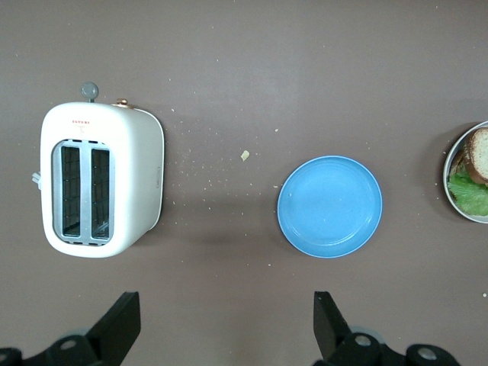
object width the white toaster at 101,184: 9.7 inches
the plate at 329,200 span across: 7.8 inches
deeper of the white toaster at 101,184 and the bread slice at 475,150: The bread slice
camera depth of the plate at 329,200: 22.3 inches
